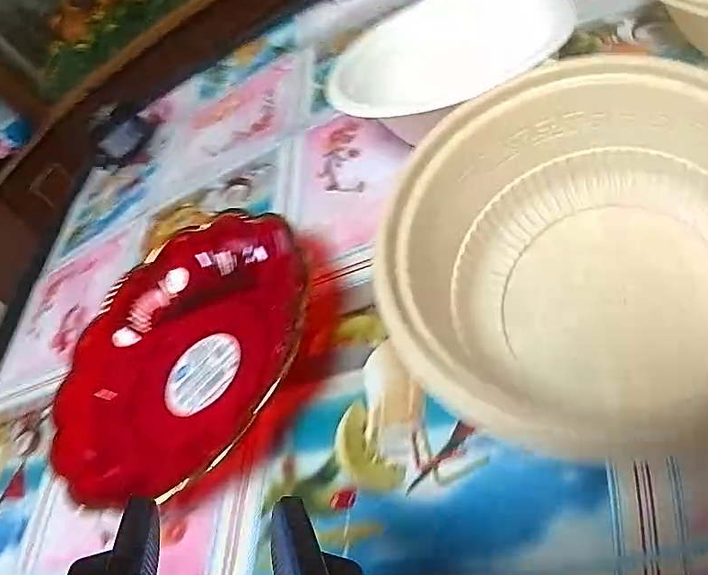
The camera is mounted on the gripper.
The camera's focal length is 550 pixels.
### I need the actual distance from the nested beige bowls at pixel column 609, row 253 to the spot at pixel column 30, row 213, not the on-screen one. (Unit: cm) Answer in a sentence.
Going straight from the nested beige bowls at pixel column 609, row 253 to the spot at pixel column 30, row 213 covers 151.1 centimeters.

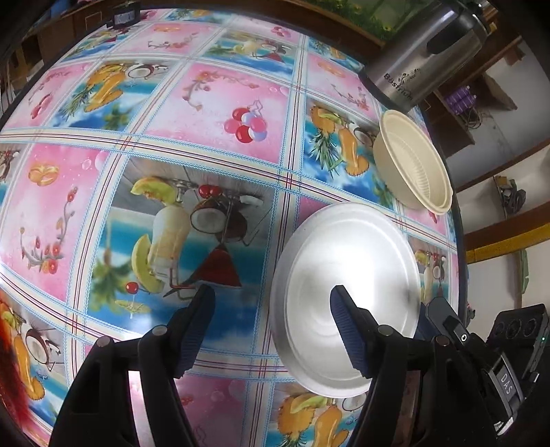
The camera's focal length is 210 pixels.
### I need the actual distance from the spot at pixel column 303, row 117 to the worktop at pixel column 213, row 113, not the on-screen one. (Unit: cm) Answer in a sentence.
Going straight from the spot at pixel column 303, row 117 to the worktop at pixel column 213, row 113 covers 9.5 centimeters.

